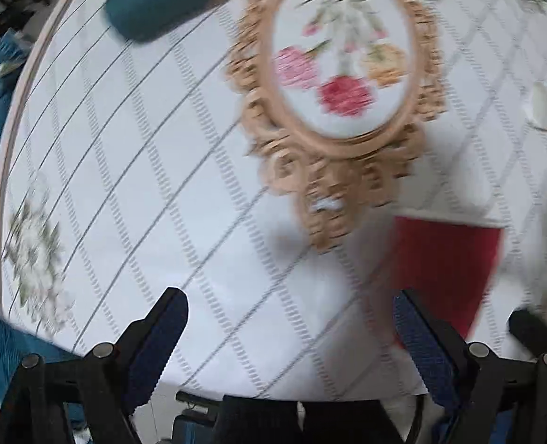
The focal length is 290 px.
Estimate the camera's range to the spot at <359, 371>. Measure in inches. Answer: 9.1 in
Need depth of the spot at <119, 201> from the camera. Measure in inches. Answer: 9.6 in
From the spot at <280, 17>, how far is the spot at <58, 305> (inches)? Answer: 15.5 in
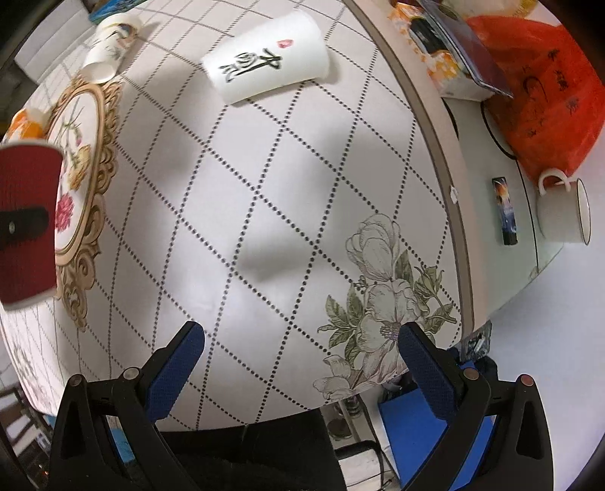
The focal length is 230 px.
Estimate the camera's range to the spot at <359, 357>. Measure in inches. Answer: 11.3 in
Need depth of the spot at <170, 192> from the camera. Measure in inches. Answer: 10.1 in
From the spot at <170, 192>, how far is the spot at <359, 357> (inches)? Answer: 13.2 in
